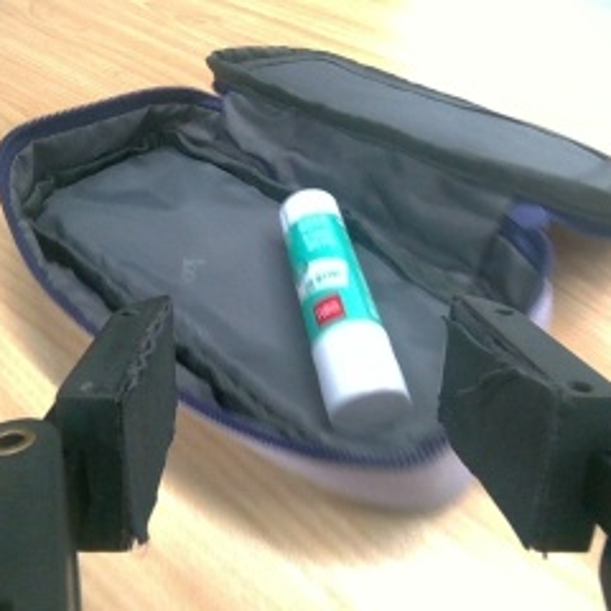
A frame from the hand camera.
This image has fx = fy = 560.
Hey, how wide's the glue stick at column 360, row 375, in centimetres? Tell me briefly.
I'd put it at 2.4 cm.

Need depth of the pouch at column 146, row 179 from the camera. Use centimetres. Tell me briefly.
26.5 cm or so.

